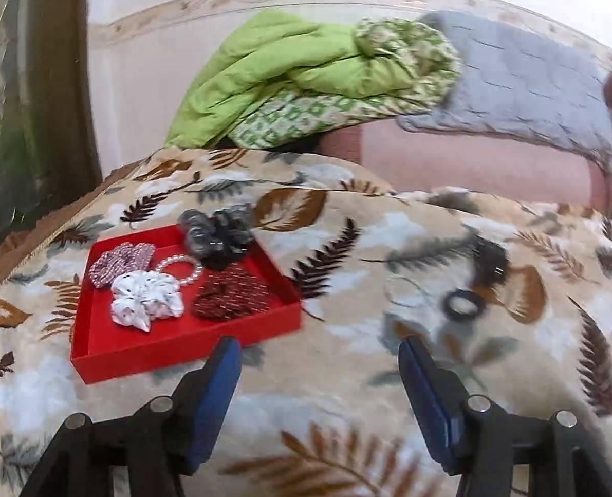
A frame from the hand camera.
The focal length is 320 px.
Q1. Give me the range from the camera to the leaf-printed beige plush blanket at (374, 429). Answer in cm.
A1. Maybe 21.3 cm.

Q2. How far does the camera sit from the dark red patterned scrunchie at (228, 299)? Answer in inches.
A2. 12.2 in.

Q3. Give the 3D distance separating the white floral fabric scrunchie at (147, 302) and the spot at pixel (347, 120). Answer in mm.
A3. Straight line: 548 mm.

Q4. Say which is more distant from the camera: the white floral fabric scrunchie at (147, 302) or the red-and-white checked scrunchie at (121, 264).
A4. That's the red-and-white checked scrunchie.

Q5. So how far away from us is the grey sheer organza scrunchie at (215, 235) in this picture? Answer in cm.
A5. Estimated at 39.1 cm.

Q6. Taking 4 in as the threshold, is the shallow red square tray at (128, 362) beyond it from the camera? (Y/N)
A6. Y.

